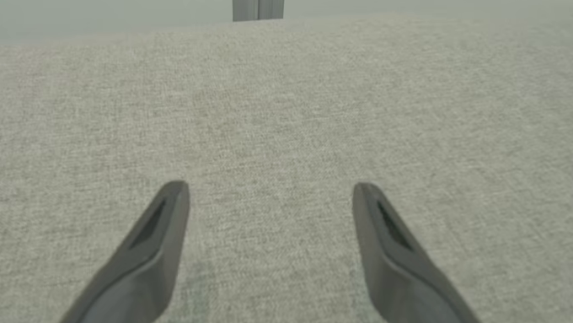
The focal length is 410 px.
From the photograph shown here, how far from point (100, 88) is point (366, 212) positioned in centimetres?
15.5

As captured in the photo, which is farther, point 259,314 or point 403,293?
point 259,314

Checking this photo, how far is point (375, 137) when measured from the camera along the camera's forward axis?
17.2 cm

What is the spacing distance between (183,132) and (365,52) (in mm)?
124

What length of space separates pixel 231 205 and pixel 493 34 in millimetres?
221

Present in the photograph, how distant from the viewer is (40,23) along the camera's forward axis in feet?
1.71

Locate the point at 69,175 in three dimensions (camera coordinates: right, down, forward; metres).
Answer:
(-0.079, 0.005, 0.144)

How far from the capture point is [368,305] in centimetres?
11.3

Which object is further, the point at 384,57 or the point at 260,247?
the point at 384,57

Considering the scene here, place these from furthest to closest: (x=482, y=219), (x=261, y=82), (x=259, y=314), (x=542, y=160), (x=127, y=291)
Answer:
1. (x=261, y=82)
2. (x=542, y=160)
3. (x=482, y=219)
4. (x=259, y=314)
5. (x=127, y=291)

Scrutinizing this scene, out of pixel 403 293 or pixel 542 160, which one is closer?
pixel 403 293

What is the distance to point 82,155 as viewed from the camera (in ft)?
0.50

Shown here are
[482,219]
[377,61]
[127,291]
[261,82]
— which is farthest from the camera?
[377,61]

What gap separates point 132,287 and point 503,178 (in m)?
0.14

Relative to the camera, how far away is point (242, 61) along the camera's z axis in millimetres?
224

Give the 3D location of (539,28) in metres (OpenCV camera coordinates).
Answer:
(0.170, -0.090, 0.286)

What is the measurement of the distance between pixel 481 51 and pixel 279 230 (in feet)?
0.61

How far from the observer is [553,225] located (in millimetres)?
139

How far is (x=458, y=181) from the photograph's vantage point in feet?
0.50

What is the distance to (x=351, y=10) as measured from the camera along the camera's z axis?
2.095 feet

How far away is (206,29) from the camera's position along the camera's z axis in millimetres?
260

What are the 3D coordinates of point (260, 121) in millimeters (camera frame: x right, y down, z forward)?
(-11, -18, 177)

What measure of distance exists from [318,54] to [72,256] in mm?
169
